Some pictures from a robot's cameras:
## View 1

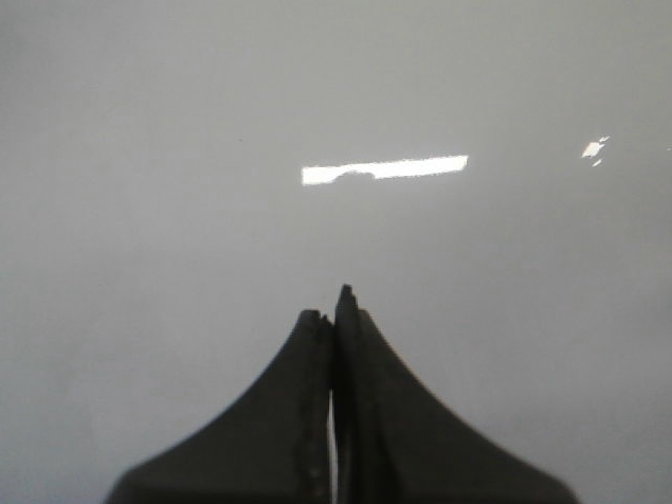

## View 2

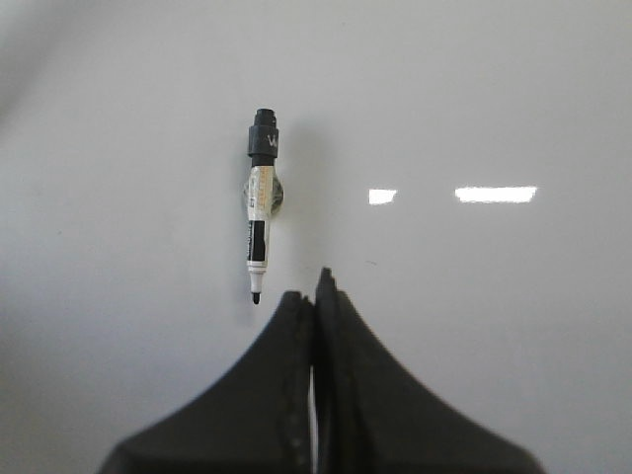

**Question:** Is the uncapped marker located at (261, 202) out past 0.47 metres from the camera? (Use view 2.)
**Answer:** no

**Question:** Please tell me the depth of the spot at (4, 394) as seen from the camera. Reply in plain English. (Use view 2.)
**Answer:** Depth: 0.366 metres.

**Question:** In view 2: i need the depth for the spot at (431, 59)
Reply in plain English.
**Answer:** The spot at (431, 59) sits about 0.369 metres away.

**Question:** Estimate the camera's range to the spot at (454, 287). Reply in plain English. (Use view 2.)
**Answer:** 0.354 metres from the camera.

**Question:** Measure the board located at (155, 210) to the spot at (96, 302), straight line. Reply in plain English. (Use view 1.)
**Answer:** Just about 0.074 metres.

